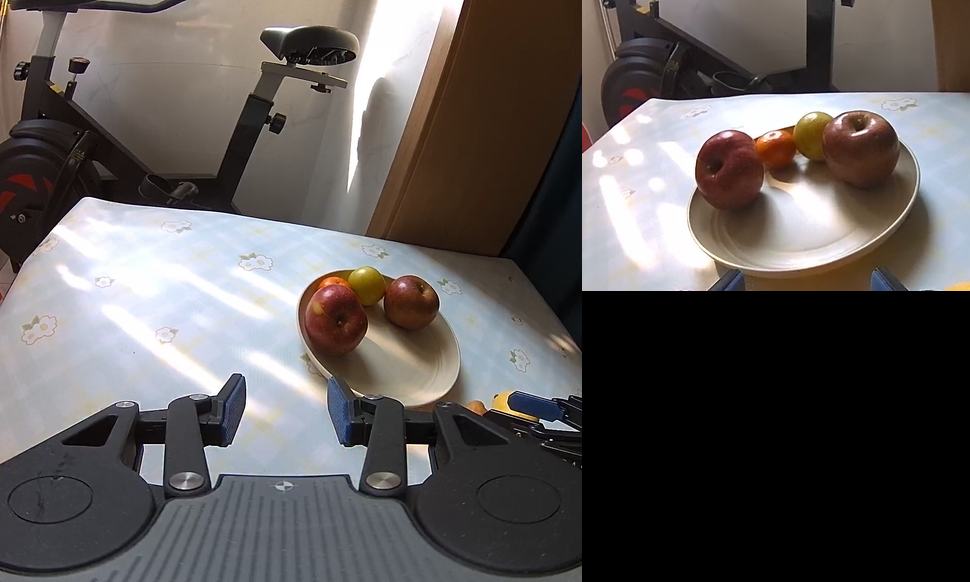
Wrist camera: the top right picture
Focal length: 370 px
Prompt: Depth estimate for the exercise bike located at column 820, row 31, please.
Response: 78.3 centimetres.

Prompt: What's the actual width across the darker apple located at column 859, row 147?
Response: 6.3 centimetres.

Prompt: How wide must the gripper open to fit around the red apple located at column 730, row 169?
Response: 5.8 centimetres.

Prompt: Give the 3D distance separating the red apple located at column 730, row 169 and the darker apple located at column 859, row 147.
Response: 10.4 centimetres.

